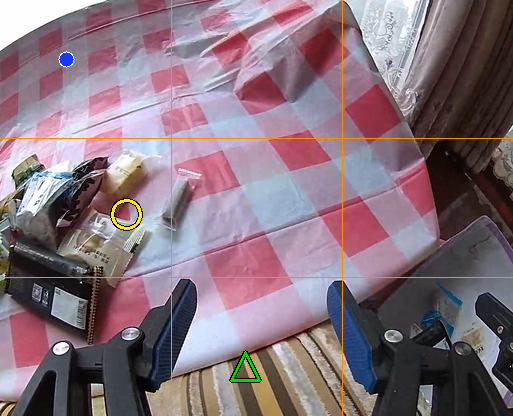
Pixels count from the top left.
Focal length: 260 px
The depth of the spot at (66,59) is 12.9 inches.
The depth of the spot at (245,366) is 5.7 inches.
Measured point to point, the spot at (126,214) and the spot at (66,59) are 15.5 inches apart.
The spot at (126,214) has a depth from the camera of 8.9 inches.
